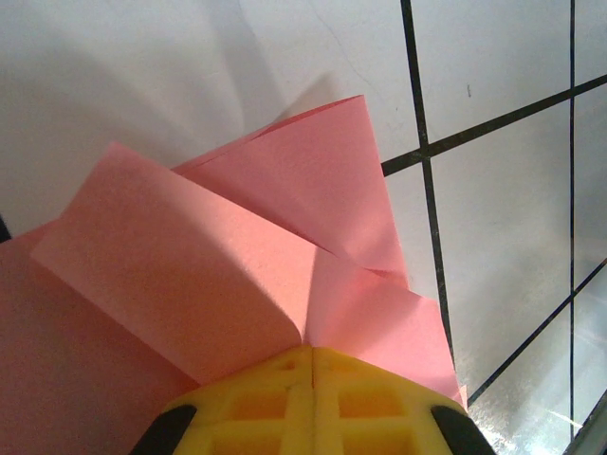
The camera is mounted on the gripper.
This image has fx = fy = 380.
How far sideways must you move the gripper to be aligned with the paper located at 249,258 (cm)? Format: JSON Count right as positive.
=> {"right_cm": -1.2}
